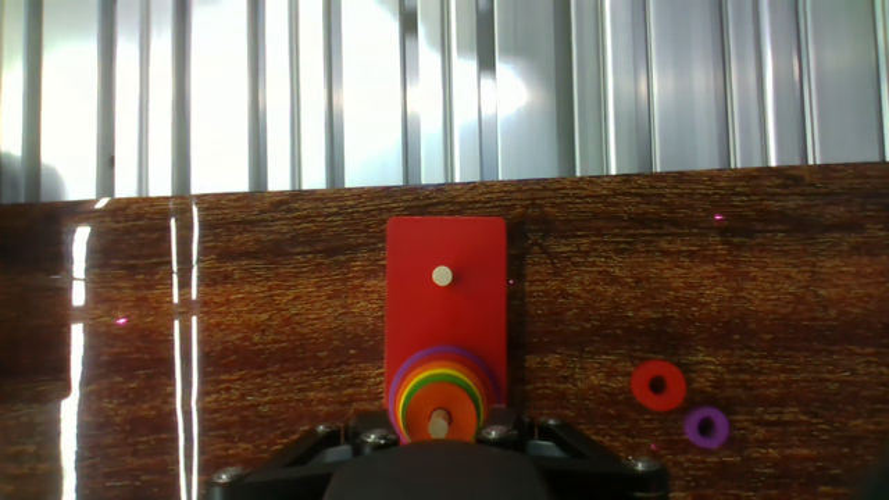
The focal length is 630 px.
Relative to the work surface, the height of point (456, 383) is 0.05 m.
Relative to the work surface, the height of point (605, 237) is 0.00 m.
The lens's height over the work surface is 0.32 m.
